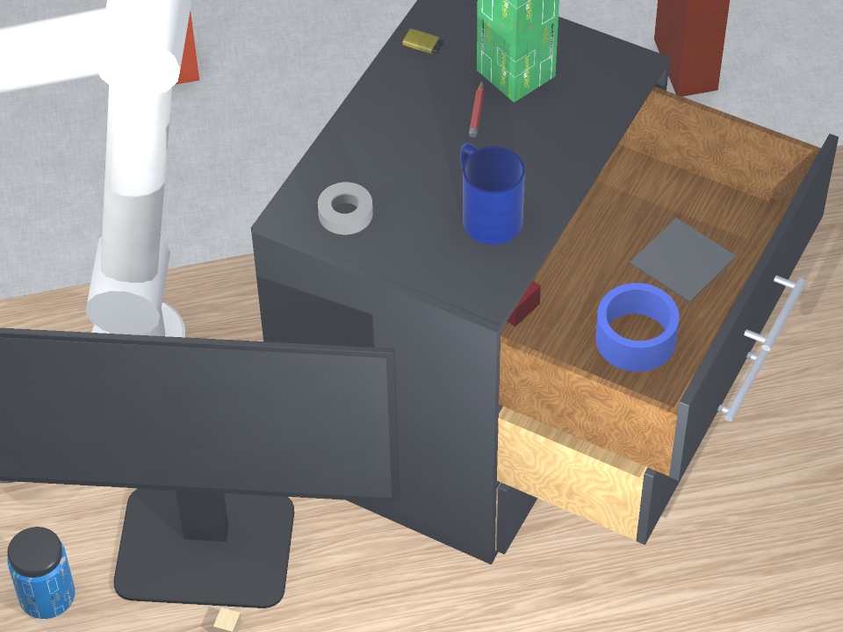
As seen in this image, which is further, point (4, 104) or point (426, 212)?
point (4, 104)

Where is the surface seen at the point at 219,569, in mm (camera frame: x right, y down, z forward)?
(-259, 325, 2981)

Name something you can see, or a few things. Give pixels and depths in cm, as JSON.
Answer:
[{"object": "jar", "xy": [40, 572], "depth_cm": 286.3}]

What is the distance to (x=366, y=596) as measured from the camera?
2.966 metres

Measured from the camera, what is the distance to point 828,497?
3048 mm

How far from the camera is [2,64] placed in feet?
8.912

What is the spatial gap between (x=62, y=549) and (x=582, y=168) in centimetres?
80.6

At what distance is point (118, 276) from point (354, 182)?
1.452 feet

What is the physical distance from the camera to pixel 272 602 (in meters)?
2.952

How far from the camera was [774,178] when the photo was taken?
9.420 ft

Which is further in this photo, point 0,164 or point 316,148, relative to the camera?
point 0,164

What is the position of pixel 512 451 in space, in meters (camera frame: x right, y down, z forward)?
(0.109, 0.163, 2.795)

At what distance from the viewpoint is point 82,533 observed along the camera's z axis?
3.028 metres

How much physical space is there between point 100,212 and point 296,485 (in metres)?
1.731

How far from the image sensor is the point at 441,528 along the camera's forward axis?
2.986m

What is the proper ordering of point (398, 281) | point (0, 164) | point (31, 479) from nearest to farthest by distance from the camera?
1. point (398, 281)
2. point (31, 479)
3. point (0, 164)

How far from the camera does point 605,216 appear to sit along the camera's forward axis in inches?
114.08

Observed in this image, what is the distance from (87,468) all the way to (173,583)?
206mm
